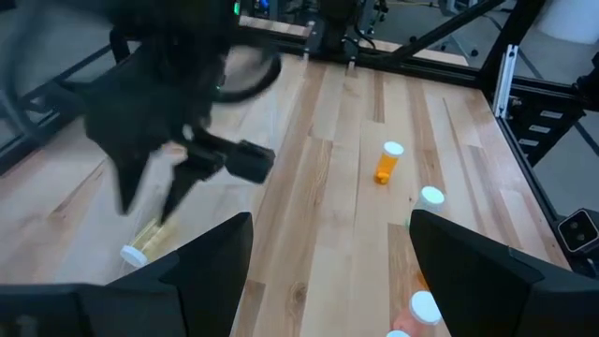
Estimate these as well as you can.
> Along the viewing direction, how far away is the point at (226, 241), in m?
0.081 metres
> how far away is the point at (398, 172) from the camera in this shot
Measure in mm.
472 millimetres
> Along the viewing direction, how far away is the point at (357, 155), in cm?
49.0 centimetres
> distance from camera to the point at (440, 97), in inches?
26.2 inches
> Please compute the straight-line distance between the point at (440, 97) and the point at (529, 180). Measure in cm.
25.4 centimetres
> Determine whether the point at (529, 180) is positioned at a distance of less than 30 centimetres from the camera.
Nope
